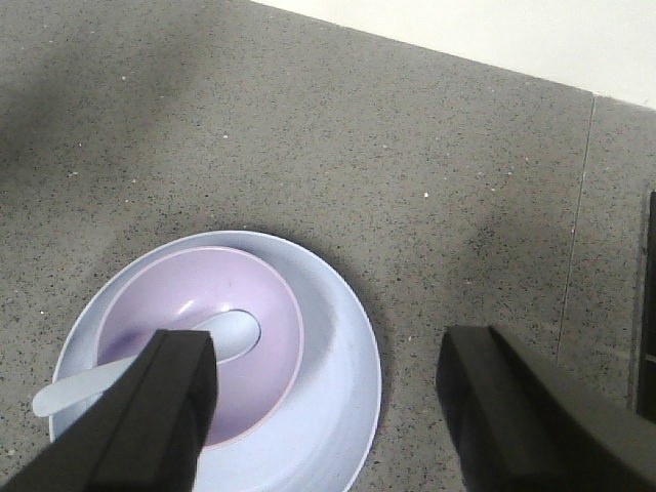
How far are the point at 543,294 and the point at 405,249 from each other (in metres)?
0.118

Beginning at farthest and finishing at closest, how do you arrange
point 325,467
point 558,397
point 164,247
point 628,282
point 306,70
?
1. point 306,70
2. point 628,282
3. point 164,247
4. point 325,467
5. point 558,397

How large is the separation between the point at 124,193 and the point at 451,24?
0.358 meters

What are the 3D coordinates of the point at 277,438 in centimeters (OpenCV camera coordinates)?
(-3.4, 14.4, 35.4)

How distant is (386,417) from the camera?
14.60 inches

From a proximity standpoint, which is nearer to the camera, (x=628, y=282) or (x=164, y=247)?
(x=164, y=247)

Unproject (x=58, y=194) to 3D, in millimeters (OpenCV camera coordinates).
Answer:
(-234, -32, 447)

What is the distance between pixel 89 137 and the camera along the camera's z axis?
1.568 ft

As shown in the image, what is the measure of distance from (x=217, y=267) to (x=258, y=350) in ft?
0.226

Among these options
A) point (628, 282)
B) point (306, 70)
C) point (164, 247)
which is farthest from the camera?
point (306, 70)

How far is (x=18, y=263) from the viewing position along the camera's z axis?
0.414 metres

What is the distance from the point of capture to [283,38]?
552mm

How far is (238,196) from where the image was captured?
45.3 centimetres

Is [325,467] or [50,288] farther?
[50,288]

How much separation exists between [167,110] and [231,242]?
0.180 metres

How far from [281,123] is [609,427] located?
0.448 meters

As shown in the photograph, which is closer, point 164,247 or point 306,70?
point 164,247

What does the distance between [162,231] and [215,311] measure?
96 mm

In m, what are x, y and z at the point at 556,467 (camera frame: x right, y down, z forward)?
(0.035, 0.036, 0.078)

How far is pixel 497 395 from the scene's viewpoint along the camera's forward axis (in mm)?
95

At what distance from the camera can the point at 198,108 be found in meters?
0.501

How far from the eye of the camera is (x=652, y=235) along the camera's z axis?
0.443 meters

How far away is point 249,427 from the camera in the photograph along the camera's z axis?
308 millimetres
